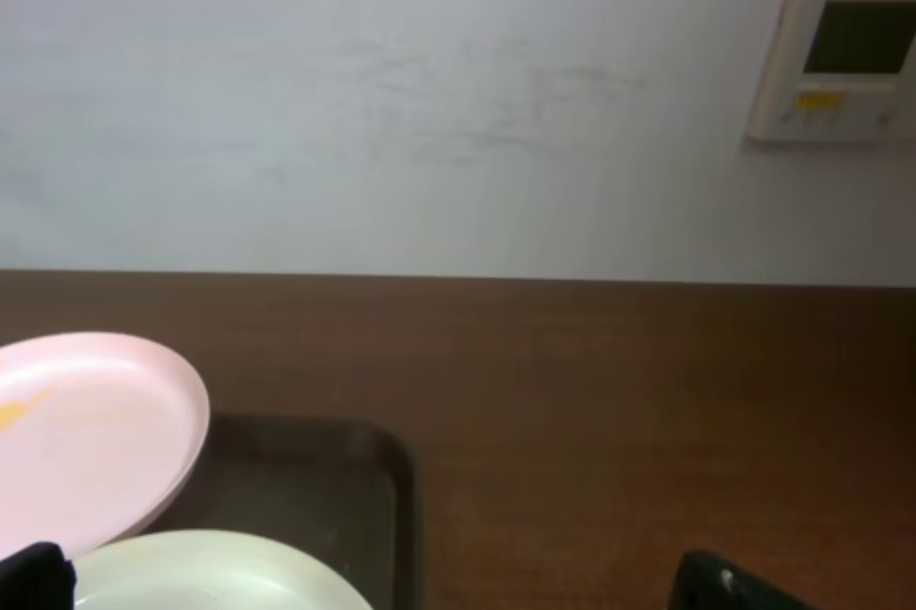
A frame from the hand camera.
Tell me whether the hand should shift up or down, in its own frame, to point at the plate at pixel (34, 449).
Down.
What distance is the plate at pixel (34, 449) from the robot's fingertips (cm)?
33.9 centimetres.
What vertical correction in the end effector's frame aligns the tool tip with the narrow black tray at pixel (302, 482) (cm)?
Down 15.0 centimetres.
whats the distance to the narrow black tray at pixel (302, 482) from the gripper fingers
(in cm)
27.3 centimetres.
